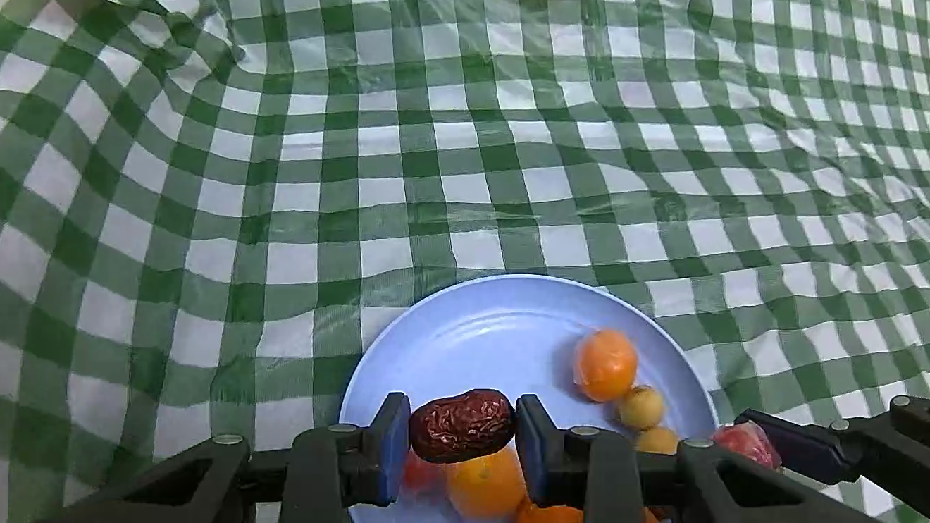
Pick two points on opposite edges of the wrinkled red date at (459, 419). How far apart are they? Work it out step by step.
Real size ≈ 1.9 cm
Opposite edges: (453, 395), (470, 460)
Size in the image = √((470 − 453)² + (460 − 395)²) = 67 px
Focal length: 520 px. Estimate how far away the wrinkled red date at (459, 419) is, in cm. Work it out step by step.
Depth = focal length × real size / size in the image = 520 × 1.9 / 67 = 14.7 cm
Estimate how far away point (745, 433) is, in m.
0.168
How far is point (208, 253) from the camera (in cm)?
31.5
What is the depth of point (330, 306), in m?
0.312
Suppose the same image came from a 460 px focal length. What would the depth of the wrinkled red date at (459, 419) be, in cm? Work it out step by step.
Depth = focal length × real size / size in the image = 460 × 1.9 / 67 = 13.0 cm
